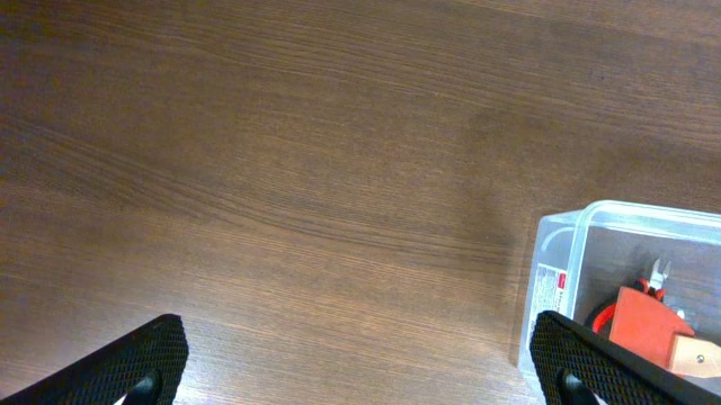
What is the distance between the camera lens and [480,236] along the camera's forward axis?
370 millimetres

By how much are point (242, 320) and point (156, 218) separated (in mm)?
140

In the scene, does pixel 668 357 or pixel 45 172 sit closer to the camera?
pixel 668 357

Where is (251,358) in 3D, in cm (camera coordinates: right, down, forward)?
(-11.2, 15.9, 37.3)

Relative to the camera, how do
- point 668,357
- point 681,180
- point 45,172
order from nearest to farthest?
point 668,357 < point 681,180 < point 45,172

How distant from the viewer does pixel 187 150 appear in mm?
385

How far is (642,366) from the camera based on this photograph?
0.064 meters

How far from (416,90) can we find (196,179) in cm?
24.8

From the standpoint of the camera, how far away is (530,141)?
0.373 meters

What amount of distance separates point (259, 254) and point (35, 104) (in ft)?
0.976

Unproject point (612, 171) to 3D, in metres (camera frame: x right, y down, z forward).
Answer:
(0.255, -0.032, 0.369)

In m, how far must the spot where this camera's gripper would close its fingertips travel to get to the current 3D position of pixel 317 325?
0.295

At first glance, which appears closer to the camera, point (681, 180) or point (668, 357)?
point (668, 357)

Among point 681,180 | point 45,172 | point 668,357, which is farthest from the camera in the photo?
point 45,172

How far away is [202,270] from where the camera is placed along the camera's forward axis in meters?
0.378

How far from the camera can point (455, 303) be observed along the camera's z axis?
1.208 ft

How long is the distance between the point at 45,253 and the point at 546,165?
533mm

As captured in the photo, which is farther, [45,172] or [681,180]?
[45,172]

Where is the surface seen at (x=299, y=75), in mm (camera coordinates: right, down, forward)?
(-66, -134, 384)

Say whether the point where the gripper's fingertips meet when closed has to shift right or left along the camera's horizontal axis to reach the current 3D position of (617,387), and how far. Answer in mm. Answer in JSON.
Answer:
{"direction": "right", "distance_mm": 47}

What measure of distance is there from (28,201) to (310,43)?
0.347 m

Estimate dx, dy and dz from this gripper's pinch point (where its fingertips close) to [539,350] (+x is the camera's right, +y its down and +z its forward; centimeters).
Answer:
(4.6, 0.4, -0.2)

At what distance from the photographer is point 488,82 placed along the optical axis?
377 mm

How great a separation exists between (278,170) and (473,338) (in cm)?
26.2

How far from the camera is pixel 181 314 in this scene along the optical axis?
37.7 centimetres

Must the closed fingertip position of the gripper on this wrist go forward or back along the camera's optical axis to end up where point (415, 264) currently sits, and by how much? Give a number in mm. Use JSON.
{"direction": "forward", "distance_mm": 276}

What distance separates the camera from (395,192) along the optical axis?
14.77 inches
